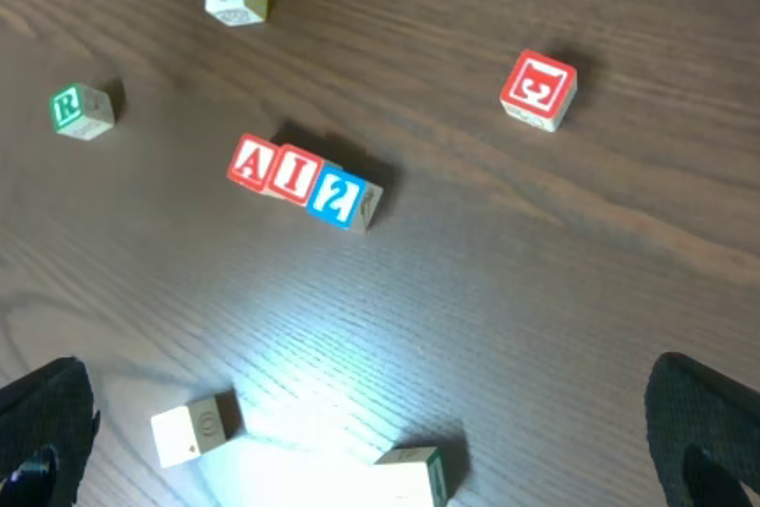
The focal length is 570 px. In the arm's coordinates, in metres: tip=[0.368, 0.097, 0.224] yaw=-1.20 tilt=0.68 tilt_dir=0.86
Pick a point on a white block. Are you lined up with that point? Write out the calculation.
White block: at (187, 430)
Going straight down, the gripper lands at: (517, 322)
Gap right in the image ≈ -0.195 m
Gap up in the image ≈ -0.068 m
Image right, in the arm's axes = (cos(yaw), sin(yaw)) = (cos(-1.20), sin(-1.20)) = (0.362, -0.932)
Image up, in the arm's axes = (-sin(yaw), cos(yaw)) = (0.932, 0.362)
Move = gap right × image right + gap up × image up = -0.195 × (0.362, -0.932) + (-0.068) × (0.932, 0.362) = (-0.134, 0.157) m
Goal = tip + move = (0.368, 0.097) + (-0.134, 0.157) = (0.234, 0.254) m
Distance to move = √((-0.134)² + 0.157²) = 0.206 m
Lined up (within 0.02 m)? 0.206 ≥ 0.02, so no
